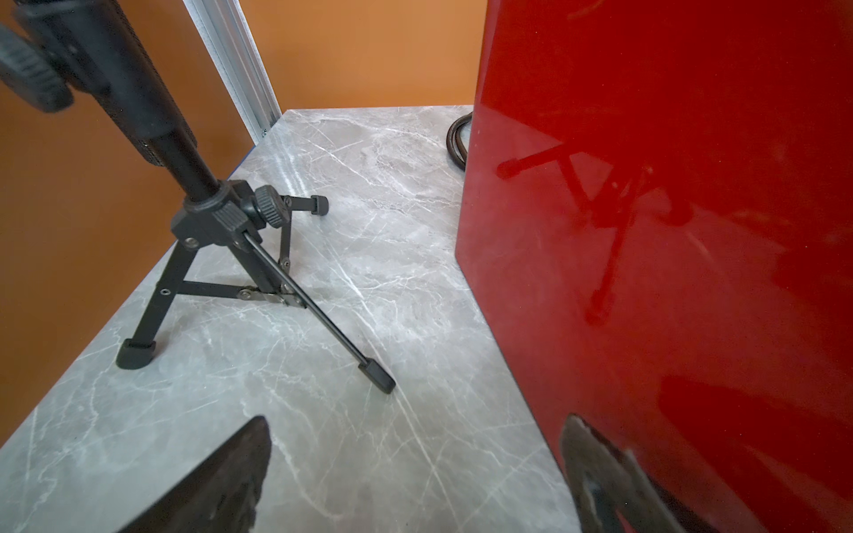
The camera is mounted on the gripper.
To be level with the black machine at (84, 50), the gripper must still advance 4.9 cm.
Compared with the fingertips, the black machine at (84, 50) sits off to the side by 10.4 cm left.
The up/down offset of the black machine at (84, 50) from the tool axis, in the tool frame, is 10.1 cm up.
